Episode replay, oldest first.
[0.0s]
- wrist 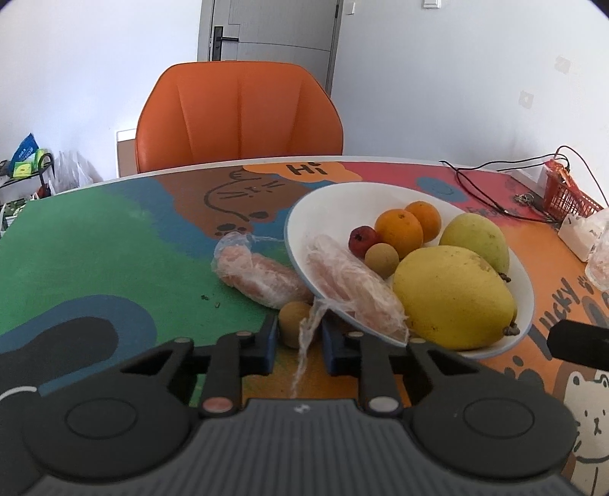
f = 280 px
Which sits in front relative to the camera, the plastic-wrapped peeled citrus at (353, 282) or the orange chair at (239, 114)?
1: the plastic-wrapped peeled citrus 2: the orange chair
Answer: 1
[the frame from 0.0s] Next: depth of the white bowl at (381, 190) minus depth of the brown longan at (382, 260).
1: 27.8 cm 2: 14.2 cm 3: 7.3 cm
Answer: 3
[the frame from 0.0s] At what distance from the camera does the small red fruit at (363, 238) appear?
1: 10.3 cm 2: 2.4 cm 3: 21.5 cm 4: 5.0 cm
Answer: 3
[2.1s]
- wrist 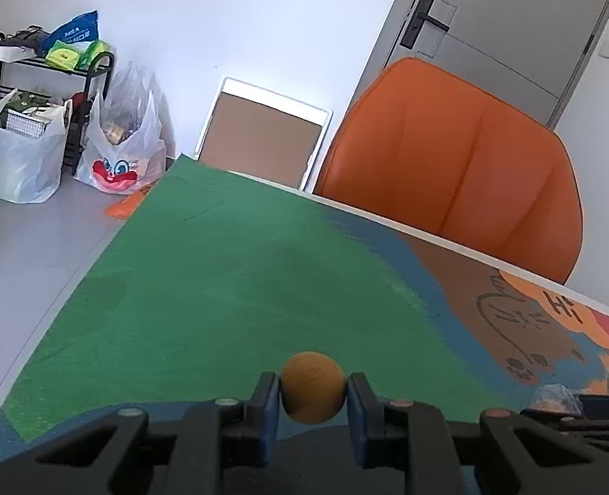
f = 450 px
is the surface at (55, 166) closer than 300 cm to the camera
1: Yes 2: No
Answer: 1
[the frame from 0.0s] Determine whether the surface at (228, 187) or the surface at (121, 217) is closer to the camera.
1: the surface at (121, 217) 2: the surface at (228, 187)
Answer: 1
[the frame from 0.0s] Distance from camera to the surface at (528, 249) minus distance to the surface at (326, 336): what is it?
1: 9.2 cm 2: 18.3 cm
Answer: 2
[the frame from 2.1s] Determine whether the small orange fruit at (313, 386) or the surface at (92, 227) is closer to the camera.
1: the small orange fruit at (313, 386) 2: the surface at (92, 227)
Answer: 1
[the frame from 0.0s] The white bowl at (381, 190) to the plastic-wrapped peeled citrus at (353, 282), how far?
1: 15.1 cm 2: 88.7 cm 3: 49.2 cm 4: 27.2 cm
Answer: 1
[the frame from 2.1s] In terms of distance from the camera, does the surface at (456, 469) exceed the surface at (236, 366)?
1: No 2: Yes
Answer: 1
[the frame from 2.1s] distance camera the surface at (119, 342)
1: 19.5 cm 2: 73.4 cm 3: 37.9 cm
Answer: 1
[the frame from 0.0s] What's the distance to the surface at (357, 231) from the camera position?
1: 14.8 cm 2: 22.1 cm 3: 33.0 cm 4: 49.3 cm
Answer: 2
